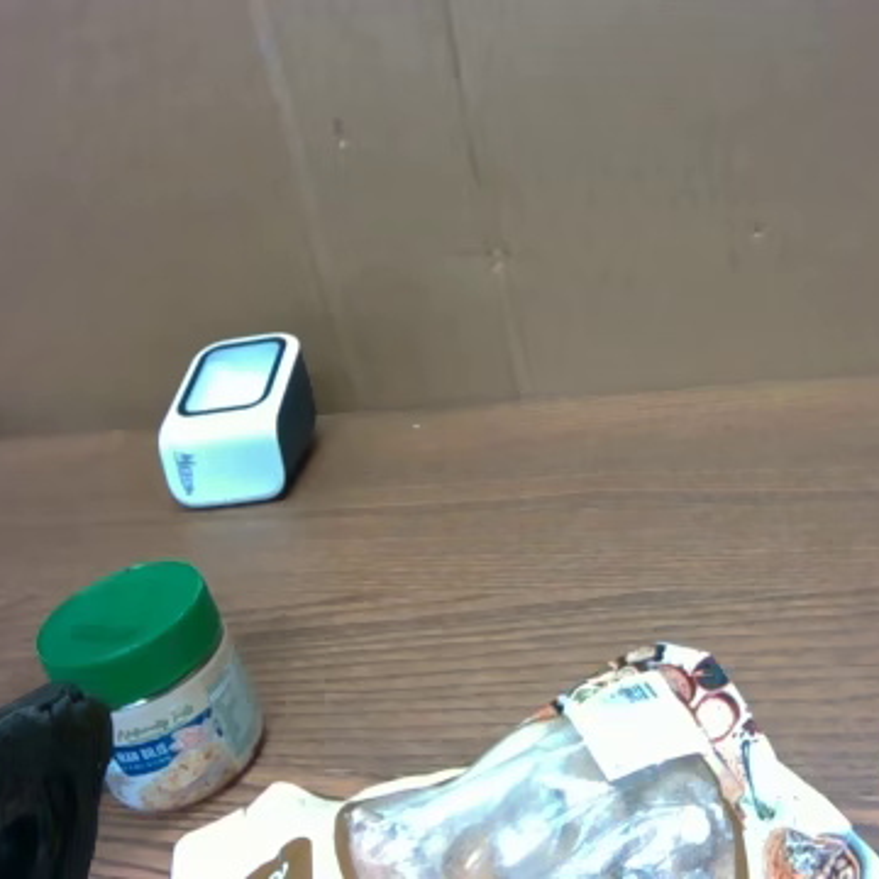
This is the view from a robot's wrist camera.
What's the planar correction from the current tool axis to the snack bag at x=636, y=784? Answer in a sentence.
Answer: Move 4.0 centimetres to the right and 14.3 centimetres down to align with the snack bag at x=636, y=784.
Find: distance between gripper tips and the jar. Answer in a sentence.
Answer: The fingertips are 25.3 centimetres from the jar.
